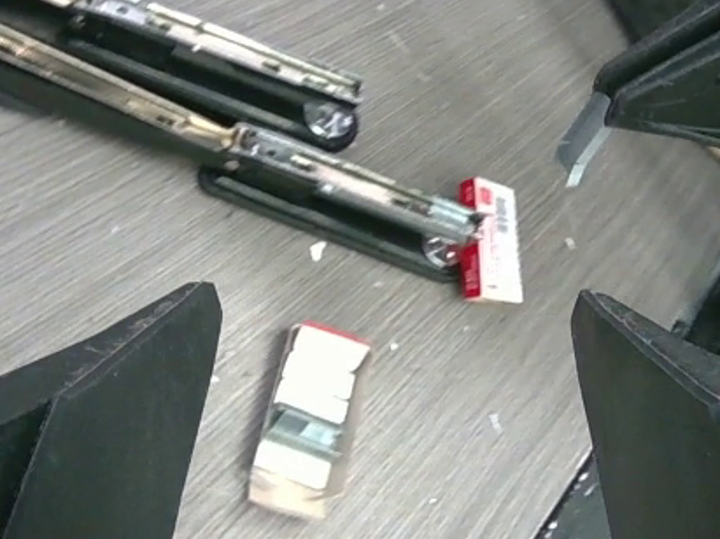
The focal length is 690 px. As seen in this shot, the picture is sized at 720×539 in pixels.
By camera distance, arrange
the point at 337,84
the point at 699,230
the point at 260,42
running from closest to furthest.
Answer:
the point at 337,84 → the point at 260,42 → the point at 699,230

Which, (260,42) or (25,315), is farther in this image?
(260,42)

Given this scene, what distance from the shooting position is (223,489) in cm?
29.8

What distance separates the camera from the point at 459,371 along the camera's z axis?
0.373 meters

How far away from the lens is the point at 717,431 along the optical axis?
8.0 centimetres

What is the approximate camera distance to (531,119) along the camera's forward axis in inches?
18.01

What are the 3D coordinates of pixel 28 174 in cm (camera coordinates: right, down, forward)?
(-13.8, -4.0, 29.3)

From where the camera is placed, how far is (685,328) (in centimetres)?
47.9

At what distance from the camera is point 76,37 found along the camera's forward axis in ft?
0.999

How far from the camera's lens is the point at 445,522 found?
0.345 meters

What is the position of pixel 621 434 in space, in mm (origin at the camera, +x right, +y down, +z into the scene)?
(44, 28, 115)

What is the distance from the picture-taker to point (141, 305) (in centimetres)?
30.2

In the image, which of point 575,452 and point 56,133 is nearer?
point 56,133

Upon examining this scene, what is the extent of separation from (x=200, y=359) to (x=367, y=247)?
223 millimetres

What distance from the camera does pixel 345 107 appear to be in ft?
1.142

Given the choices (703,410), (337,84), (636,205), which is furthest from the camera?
(636,205)

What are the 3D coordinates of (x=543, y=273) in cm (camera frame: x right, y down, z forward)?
(11.5, 0.3, 42.4)

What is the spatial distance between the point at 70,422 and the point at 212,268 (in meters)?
0.238

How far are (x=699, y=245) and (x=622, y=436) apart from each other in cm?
45.9

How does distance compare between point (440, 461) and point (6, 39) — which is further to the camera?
point (440, 461)

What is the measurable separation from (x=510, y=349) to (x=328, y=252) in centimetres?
12.3

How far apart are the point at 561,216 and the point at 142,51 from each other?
275 millimetres

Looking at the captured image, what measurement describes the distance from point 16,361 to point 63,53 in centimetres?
12.6
